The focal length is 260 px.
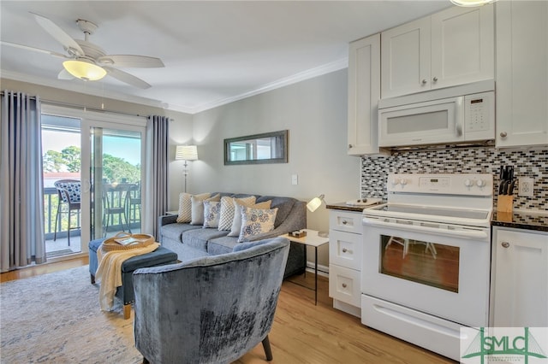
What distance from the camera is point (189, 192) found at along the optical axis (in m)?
4.95

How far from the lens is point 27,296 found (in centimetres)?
252

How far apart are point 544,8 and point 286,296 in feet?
9.27

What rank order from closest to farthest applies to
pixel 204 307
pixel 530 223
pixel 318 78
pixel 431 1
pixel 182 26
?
1. pixel 204 307
2. pixel 530 223
3. pixel 431 1
4. pixel 182 26
5. pixel 318 78

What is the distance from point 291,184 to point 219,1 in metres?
2.09

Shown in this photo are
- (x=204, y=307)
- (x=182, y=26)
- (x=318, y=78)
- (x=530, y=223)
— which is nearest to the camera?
(x=204, y=307)

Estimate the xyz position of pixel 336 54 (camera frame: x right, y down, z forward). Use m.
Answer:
(0.64, -1.31, 2.68)

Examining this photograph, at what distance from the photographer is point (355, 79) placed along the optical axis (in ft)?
7.70

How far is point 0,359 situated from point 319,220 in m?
2.78

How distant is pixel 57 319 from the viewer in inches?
83.7

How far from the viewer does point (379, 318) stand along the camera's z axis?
1937 millimetres

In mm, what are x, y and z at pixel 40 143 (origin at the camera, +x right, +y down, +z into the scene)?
(-2981, -487, 3344)

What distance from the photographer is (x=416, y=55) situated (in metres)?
2.04

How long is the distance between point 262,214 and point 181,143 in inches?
107

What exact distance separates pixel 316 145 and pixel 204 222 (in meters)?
1.81

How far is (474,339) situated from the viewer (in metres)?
1.59

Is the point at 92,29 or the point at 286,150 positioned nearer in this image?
the point at 92,29

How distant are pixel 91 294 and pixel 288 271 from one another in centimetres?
199

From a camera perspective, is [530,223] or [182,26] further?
[182,26]

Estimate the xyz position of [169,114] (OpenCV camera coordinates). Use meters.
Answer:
(-1.86, -1.22, 4.69)

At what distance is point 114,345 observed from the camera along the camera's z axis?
1.82 metres

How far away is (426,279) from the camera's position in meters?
1.75

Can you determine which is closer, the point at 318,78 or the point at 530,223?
the point at 530,223
